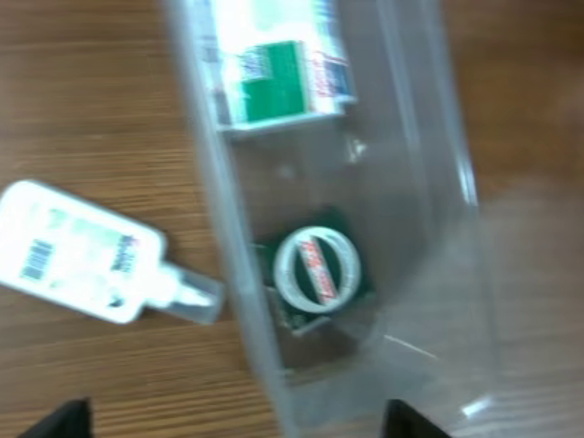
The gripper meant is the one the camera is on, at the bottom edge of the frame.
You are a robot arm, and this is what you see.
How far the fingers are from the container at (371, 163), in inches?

11.1 inches

